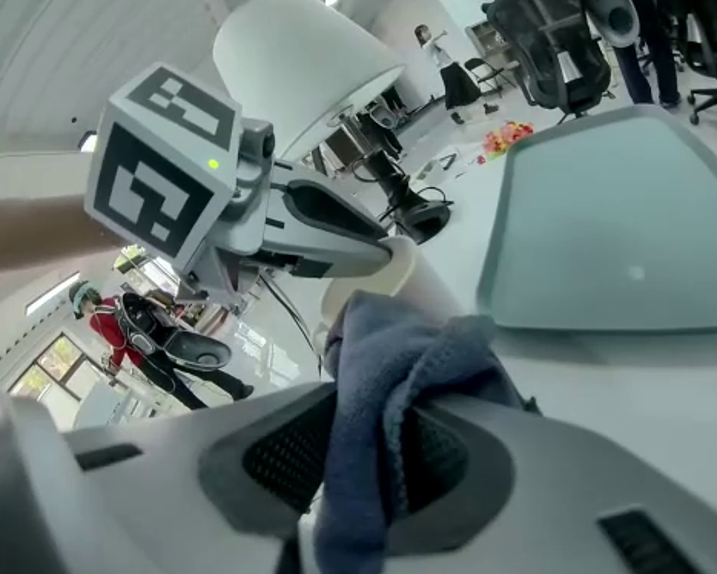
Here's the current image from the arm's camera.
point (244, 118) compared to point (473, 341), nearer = point (473, 341)
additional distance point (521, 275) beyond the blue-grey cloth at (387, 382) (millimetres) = 91
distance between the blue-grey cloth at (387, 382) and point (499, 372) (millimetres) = 54
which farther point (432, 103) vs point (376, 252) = point (432, 103)
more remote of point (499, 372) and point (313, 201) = point (313, 201)
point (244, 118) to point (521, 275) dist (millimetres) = 243
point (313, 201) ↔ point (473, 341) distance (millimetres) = 149
